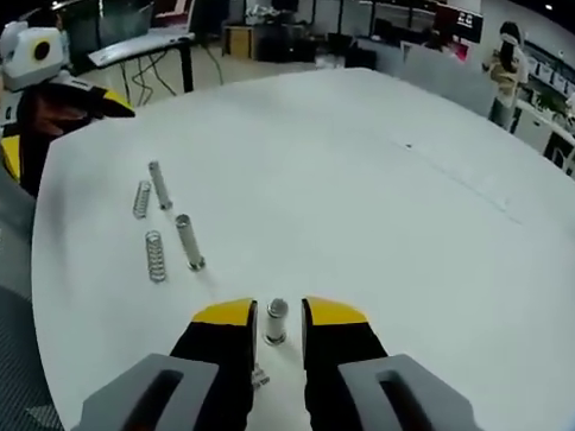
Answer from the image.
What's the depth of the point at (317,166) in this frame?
roughly 0.341 m
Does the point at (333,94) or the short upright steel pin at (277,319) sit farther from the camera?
the point at (333,94)
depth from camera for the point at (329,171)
roughly 0.335 m
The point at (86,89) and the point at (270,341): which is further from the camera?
the point at (86,89)
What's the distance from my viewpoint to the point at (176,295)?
roughly 0.188 m
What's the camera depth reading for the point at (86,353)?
roughly 0.130 m
